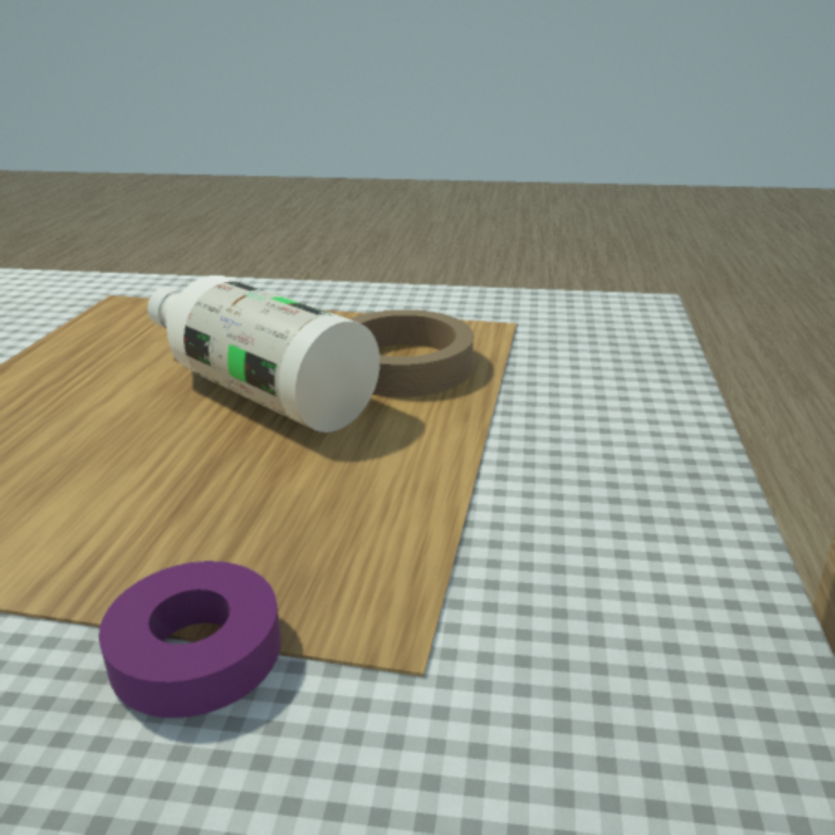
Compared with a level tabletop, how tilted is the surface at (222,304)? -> 29 degrees
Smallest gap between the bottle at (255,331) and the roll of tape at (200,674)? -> 12.9 cm
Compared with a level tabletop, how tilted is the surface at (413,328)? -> 90 degrees
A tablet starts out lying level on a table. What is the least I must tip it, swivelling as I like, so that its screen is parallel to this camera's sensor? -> 61 degrees
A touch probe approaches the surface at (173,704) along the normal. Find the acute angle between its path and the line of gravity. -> 90 degrees
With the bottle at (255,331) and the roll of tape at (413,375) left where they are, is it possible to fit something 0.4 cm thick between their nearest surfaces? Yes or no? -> Yes
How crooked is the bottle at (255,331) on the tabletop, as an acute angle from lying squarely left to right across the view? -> 42 degrees
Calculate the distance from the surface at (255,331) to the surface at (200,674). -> 23.6 cm
